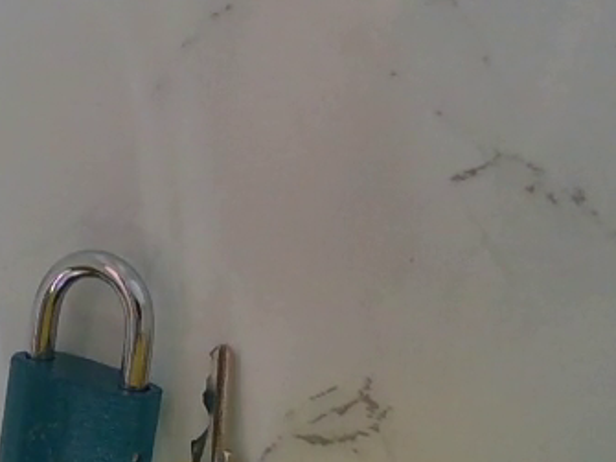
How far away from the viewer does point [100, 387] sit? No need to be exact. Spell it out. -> ten centimetres
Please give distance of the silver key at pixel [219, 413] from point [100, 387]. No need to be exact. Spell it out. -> two centimetres
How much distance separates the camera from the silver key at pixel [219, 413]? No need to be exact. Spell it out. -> ten centimetres
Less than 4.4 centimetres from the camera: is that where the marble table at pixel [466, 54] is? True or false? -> false
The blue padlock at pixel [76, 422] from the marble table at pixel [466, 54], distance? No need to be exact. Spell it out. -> seven centimetres
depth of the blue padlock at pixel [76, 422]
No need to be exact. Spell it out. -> ten centimetres
